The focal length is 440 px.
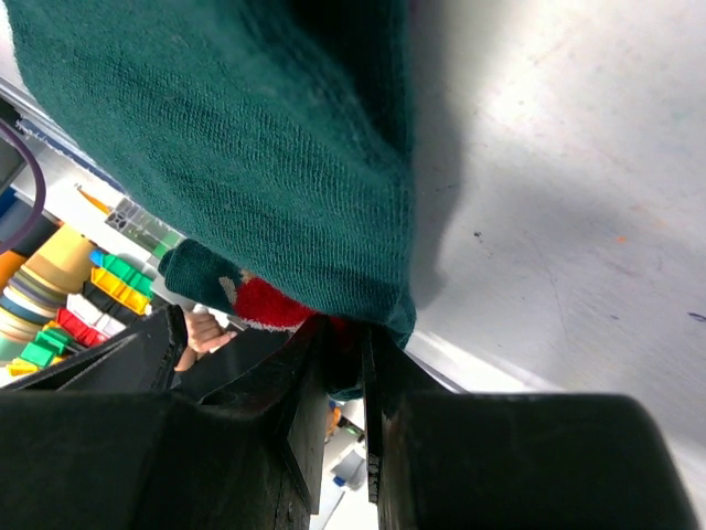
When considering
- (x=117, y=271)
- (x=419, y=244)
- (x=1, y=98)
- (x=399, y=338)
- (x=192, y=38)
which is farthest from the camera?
(x=117, y=271)

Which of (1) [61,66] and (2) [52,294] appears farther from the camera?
(2) [52,294]

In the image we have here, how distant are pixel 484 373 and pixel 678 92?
141 millimetres

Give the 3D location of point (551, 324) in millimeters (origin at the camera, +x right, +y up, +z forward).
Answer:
(36, -12, 83)

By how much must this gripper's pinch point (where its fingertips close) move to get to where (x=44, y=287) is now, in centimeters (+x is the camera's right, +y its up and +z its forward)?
(-151.0, -10.0, 189.7)

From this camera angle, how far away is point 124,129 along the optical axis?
0.082 meters

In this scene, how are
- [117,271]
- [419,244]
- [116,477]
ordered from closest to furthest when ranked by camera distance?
[116,477]
[419,244]
[117,271]

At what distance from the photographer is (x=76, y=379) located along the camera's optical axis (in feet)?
0.430

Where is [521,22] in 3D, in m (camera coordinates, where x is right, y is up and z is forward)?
(0.012, 0.019, 0.033)

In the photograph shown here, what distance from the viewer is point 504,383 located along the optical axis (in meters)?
0.154

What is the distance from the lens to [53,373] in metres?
0.134

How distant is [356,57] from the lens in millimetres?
48

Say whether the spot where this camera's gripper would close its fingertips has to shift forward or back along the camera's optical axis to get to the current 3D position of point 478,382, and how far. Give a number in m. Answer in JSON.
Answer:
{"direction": "forward", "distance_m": 0.032}

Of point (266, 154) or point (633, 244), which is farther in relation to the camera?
point (266, 154)

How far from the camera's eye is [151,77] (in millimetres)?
71

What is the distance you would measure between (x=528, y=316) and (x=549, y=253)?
0.096ft

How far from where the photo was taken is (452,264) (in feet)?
0.279

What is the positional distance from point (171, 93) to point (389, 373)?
0.214 ft

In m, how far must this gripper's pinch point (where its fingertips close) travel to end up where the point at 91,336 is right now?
2.081

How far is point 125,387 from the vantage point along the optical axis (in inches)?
5.00

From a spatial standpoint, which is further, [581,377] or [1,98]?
[1,98]

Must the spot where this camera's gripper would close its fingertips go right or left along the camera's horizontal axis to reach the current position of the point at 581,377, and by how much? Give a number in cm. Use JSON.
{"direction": "right", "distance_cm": 5.6}

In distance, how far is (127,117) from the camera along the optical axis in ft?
0.259

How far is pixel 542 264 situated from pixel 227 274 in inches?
4.13

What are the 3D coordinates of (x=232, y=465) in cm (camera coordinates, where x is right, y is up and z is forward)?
(-1.5, -2.4, 5.1)

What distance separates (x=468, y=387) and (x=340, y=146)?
0.175 meters
